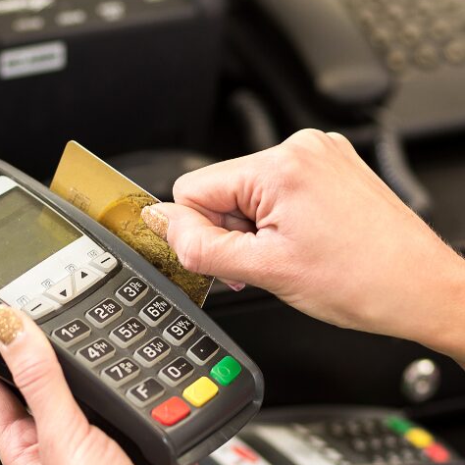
Q: What is the longest dimension of the gold credit card seen at <122, 213>? (Unit: inches) Leave out the unit.
A: 3.1
